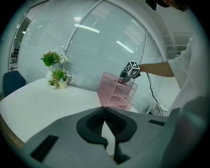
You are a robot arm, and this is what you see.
Taking depth into account, the tiered rack seen at (x=113, y=93) and pixel (x=97, y=99) are 21.4 centimeters apart.
A string stretched from pixel (x=94, y=75) to pixel (x=146, y=84) would measure 127.2 centimeters.
From the lens, the tiered rack seen at (x=113, y=93) is about 34.8 centimeters away.
The z-distance from the camera to pixel (x=146, y=84) is 103.6 centimeters.
The actual distance between pixel (x=74, y=75) and pixel (x=78, y=69) is close to 8.1 centimeters.
